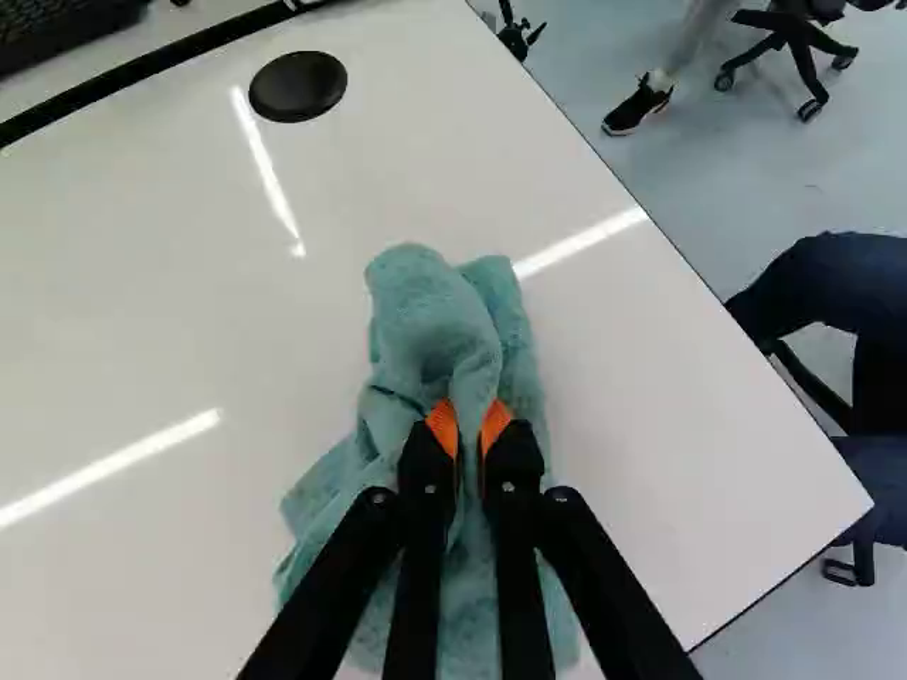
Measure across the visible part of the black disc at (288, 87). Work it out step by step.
Physical span ≈ 8.8 cm
Opposite edges: (250, 87), (345, 87)
Span in pixels = 345 - 250 = 95 px
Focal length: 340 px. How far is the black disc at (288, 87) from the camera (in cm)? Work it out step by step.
Depth = focal length × physical span / span in pixels = 340 × 8.8 / 95 = 31.5 cm
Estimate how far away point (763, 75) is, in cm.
134.6
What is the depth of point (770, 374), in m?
0.22
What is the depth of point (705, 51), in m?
1.39
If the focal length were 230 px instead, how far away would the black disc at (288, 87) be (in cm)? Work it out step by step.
Depth = focal length × physical span / span in pixels = 230 × 8.8 / 95 = 21.3 cm
